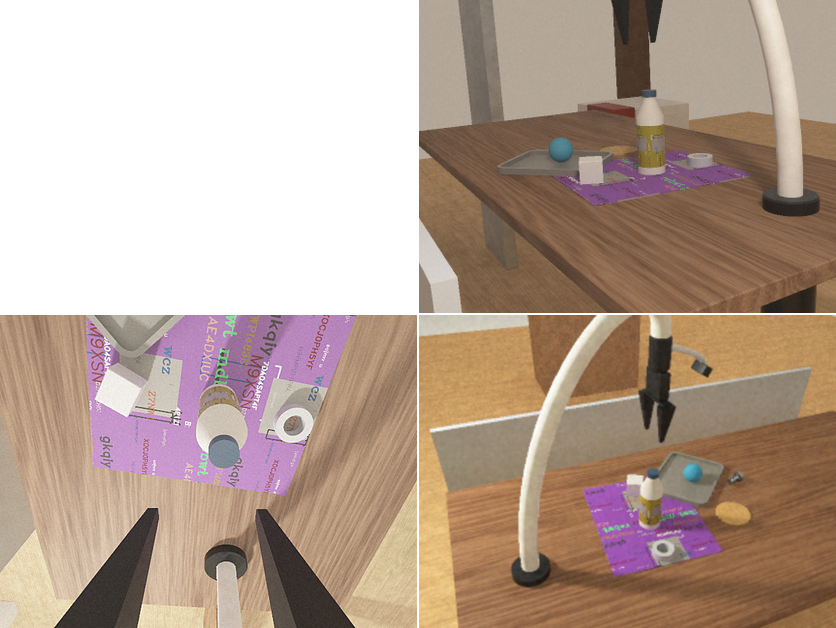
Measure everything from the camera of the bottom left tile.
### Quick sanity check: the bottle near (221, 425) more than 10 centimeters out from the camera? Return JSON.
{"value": true}

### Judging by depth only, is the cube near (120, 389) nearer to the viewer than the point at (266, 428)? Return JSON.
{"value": true}

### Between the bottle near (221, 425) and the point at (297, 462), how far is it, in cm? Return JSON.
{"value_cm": 22.9}

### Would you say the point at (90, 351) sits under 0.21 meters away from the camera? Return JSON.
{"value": false}

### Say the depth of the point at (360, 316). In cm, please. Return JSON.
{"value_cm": 34.9}

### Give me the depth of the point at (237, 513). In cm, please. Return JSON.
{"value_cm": 51.0}

